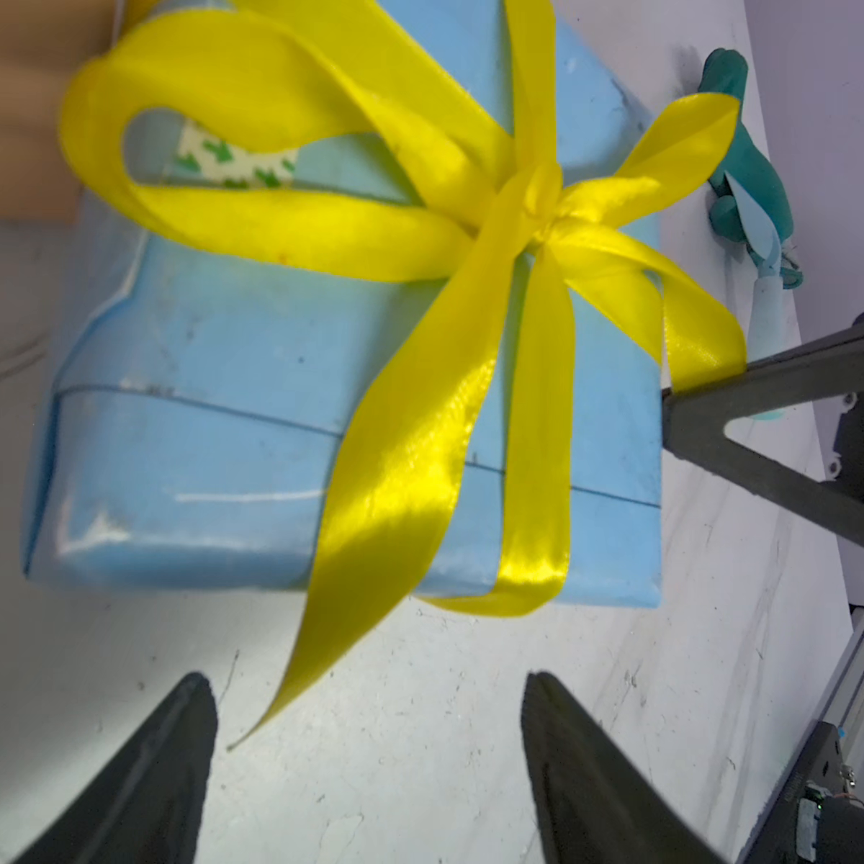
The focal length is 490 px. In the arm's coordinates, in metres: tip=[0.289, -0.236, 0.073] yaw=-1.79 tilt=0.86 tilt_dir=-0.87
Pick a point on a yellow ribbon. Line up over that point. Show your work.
Yellow ribbon: at (284, 73)
Going straight down, the gripper lands at: (262, 641)
Offset right in the picture ≈ -0.032 m (as if seen from straight overhead; perspective puts the point's pixel right of the landing spot)
Offset up in the picture ≈ 0.098 m
Picture right, in the arm's axes = (cos(yaw), sin(yaw)) = (cos(-1.79), sin(-1.79)) = (-0.217, -0.976)
Picture up, in the arm's axes = (-sin(yaw), cos(yaw)) = (0.976, -0.217)
Move = offset right × picture right + offset up × picture up = -0.032 × (-0.217, -0.976) + 0.098 × (0.976, -0.217) = (0.103, 0.010) m
Goal = tip + move = (0.289, -0.236) + (0.103, 0.010) = (0.392, -0.226) m
Length of the move = √(0.103² + 0.010²) = 0.103 m
Already lined up (within 0.02 m)? 0.103 ≥ 0.02, so no
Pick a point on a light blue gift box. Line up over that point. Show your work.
Light blue gift box: at (217, 358)
Going straight down, the gripper lands at: (262, 641)
Offset right in the picture ≈ -0.038 m
Offset up in the picture ≈ 0.055 m
Picture right, in the arm's axes = (cos(yaw), sin(yaw)) = (cos(-1.79), sin(-1.79)) = (-0.217, -0.976)
Picture up, in the arm's axes = (-sin(yaw), cos(yaw)) = (0.976, -0.217)
Move = offset right × picture right + offset up × picture up = -0.038 × (-0.217, -0.976) + 0.055 × (0.976, -0.217) = (0.062, 0.025) m
Goal = tip + move = (0.289, -0.236) + (0.062, 0.025) = (0.351, -0.211) m
Length of the move = √(0.062² + 0.025²) = 0.067 m
Already lined up (within 0.02 m)? 0.067 ≥ 0.02, so no
